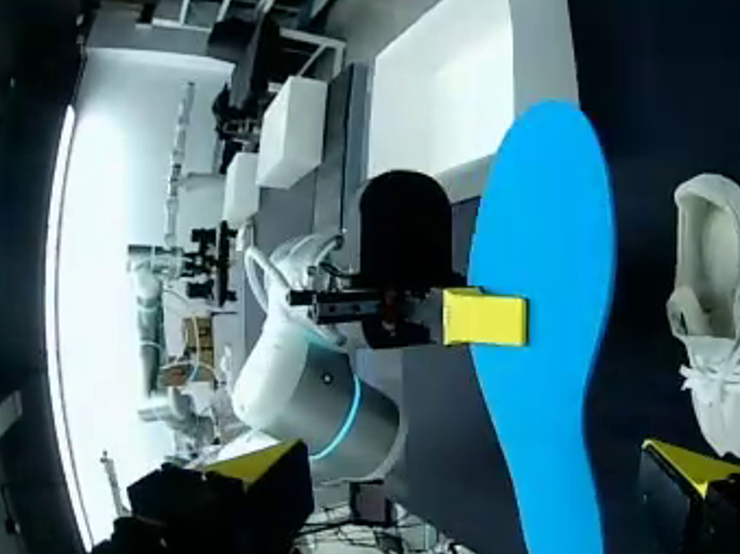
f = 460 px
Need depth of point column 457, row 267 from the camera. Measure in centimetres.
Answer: 81.5 cm.
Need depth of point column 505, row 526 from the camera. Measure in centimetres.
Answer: 68.5 cm.
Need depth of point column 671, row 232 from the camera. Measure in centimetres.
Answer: 44.4 cm.
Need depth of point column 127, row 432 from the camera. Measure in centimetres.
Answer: 406.4 cm.
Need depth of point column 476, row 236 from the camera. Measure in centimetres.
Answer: 22.6 cm.
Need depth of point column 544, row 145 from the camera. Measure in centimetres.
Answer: 18.7 cm.
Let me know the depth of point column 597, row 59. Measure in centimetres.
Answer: 53.5 cm.
